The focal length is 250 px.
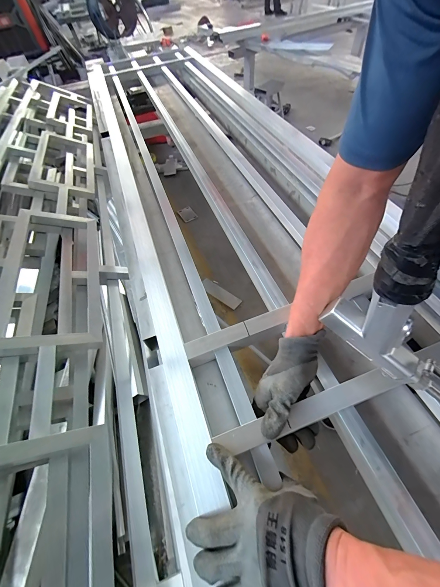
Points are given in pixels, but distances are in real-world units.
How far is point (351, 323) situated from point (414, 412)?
0.195 meters

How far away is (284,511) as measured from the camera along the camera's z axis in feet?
0.852

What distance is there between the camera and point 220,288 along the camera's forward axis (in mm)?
1410

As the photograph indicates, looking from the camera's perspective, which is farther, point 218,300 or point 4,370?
point 218,300

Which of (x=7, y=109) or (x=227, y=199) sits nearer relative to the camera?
(x=227, y=199)

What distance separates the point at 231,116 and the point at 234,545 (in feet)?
4.079

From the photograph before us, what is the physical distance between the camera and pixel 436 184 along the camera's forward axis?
168 mm

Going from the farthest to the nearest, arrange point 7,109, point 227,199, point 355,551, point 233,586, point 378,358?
1. point 7,109
2. point 227,199
3. point 378,358
4. point 233,586
5. point 355,551

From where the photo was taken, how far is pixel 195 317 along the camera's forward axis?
509 millimetres

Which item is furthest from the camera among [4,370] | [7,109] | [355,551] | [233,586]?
[7,109]

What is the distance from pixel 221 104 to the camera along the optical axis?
1056mm

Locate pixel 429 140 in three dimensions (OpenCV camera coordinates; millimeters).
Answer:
(134, -98, 163)

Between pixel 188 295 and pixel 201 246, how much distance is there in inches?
43.77

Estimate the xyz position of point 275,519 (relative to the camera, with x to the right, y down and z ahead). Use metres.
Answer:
(0.056, 0.228, 0.256)

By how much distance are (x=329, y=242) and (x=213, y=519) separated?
361 millimetres

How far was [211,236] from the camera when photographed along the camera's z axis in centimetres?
167.8

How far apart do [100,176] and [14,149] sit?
11.11 inches

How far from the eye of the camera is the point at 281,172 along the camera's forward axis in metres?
0.788

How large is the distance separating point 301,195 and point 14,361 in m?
0.786

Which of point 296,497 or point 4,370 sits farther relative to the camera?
point 4,370

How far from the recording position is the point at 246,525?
265 millimetres

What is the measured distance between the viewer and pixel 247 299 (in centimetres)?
135.6

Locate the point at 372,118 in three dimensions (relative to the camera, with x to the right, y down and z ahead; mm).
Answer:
(155, -179, 259)
